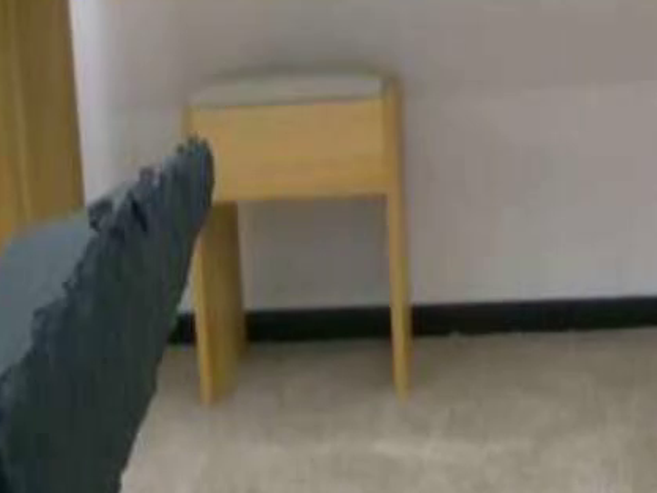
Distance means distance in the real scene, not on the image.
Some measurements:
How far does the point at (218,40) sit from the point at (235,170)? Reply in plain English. The real-world distance between the point at (235,170) and the point at (218,40) is approximately 34.7 centimeters.
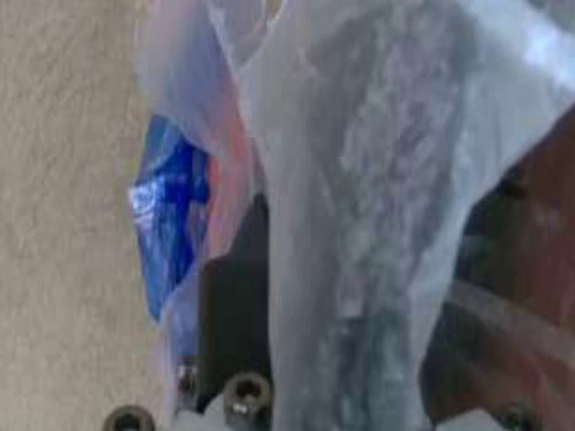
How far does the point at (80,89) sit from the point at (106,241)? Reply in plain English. The real-world distance between the point at (106,241) and the point at (80,89) is approximately 7.6 centimeters.
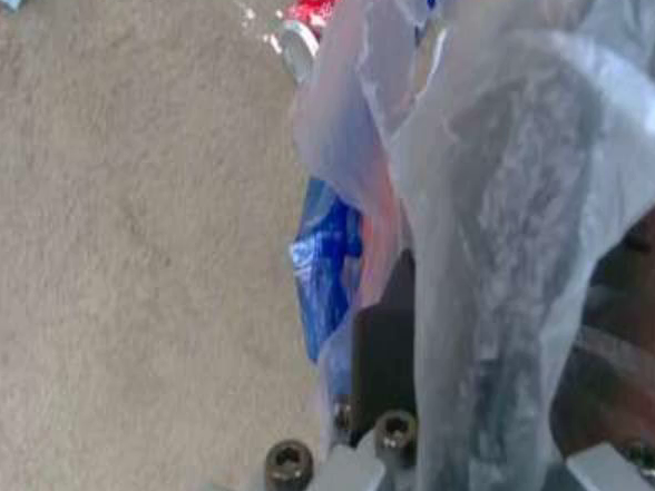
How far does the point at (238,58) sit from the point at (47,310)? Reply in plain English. The real-world distance between the point at (47,310) and the point at (238,58) is approximately 20.4 centimeters.
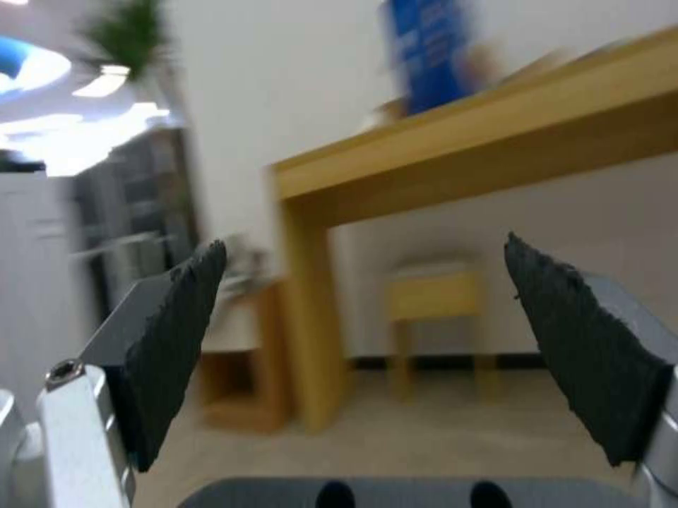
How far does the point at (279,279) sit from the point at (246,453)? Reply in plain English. The real-world distance between the point at (246,453) and the point at (279,279) is approximately 54.0 centimeters.
